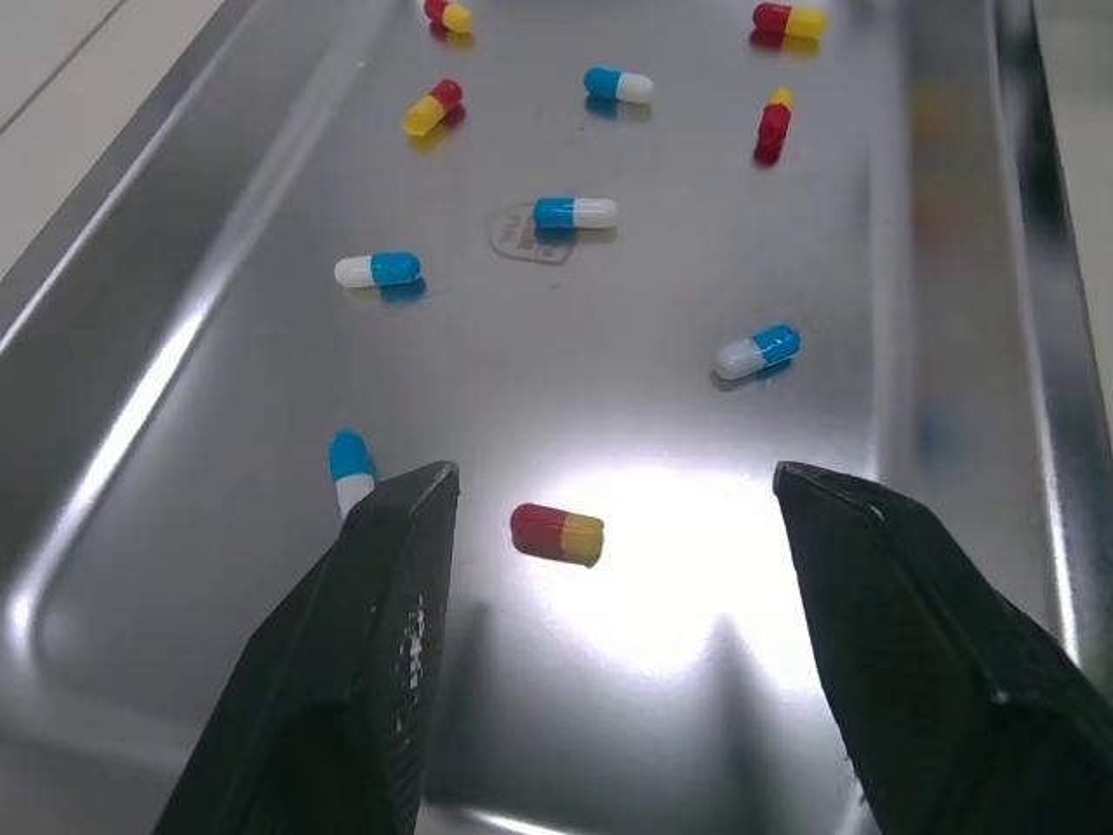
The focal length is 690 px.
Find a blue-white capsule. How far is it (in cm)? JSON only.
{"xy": [388, 268], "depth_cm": 16.2}
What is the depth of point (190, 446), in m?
0.147
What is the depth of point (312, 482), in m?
0.142
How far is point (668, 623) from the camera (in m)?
0.123
